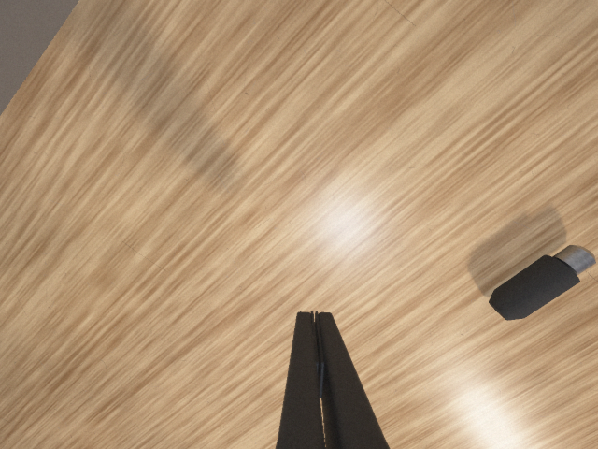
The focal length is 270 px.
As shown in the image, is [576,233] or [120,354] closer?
[576,233]

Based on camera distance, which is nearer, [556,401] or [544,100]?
[544,100]

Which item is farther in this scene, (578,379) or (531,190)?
(578,379)

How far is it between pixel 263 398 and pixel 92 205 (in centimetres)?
16.9

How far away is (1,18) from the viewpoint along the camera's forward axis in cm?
19.3

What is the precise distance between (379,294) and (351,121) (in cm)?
10.3

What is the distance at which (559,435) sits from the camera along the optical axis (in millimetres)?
183

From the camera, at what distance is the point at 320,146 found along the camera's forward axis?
0.145 metres

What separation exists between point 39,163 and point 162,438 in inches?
8.23

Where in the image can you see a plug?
(541, 282)

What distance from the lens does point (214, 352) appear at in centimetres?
18.1

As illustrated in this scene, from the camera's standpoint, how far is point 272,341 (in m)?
0.176

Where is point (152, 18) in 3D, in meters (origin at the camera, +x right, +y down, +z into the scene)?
(-0.073, -0.103, 0.134)

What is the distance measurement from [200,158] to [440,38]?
5.38 inches

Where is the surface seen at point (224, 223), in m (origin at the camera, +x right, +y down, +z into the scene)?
(-0.044, -0.001, 0.158)

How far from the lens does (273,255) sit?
162 millimetres

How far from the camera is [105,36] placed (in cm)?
13.7

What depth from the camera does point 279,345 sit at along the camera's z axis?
0.580 ft
